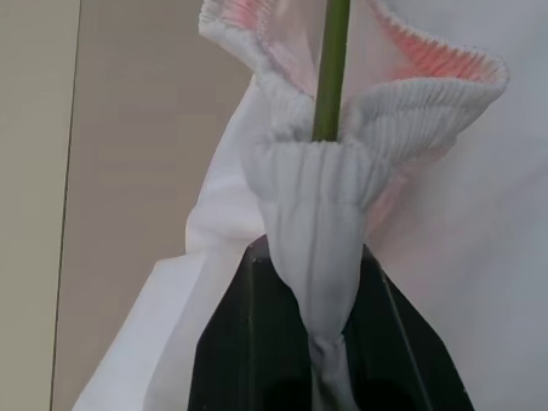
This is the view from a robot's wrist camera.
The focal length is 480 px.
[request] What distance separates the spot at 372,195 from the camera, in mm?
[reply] Approximately 64mm.
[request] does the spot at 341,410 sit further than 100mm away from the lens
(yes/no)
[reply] No.
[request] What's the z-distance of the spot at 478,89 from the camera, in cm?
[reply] Approximately 8.3cm.
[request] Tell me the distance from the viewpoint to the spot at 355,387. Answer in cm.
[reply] Approximately 6.0cm.
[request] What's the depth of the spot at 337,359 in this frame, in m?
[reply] Approximately 0.062m.
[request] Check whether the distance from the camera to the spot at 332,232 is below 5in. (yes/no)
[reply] Yes.
